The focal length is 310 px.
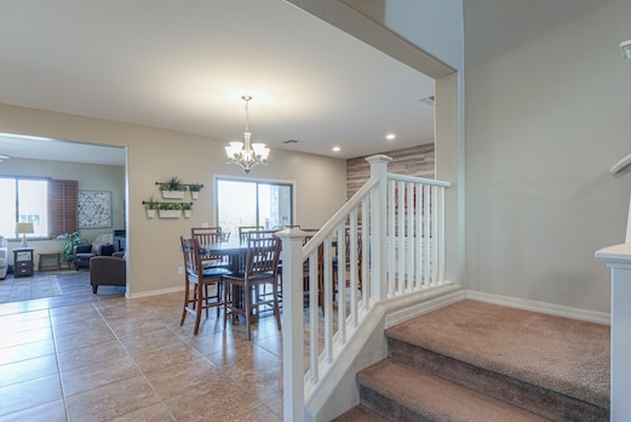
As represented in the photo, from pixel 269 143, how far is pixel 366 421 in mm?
5472

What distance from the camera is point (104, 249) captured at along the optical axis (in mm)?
7018

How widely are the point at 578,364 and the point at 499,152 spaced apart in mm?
1582

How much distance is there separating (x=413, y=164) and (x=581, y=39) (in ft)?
15.1

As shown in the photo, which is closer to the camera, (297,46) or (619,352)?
(619,352)

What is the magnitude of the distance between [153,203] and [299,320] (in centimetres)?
433

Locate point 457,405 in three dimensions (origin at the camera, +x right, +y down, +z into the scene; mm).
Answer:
(673, 925, 1452)

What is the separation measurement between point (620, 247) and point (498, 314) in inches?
63.5

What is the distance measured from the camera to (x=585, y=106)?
210 cm

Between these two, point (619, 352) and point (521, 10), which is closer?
point (619, 352)

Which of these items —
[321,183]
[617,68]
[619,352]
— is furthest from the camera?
[321,183]

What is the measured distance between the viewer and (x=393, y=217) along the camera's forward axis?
203 centimetres

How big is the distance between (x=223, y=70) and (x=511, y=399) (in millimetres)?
3375

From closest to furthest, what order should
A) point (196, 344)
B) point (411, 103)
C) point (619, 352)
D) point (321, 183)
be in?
1. point (619, 352)
2. point (196, 344)
3. point (411, 103)
4. point (321, 183)

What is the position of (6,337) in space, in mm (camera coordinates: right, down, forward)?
(-3224, 1325, 3177)

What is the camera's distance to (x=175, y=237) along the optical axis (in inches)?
207

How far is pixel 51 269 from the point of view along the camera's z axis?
744 cm

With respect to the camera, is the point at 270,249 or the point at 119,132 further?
the point at 119,132

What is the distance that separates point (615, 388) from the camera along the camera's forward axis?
0.80 metres

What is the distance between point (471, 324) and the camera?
200cm

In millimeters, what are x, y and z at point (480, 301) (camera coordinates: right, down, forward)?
(1349, 743, 2525)

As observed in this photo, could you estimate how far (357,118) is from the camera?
15.7 ft

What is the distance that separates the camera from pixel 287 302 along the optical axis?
5.02 ft
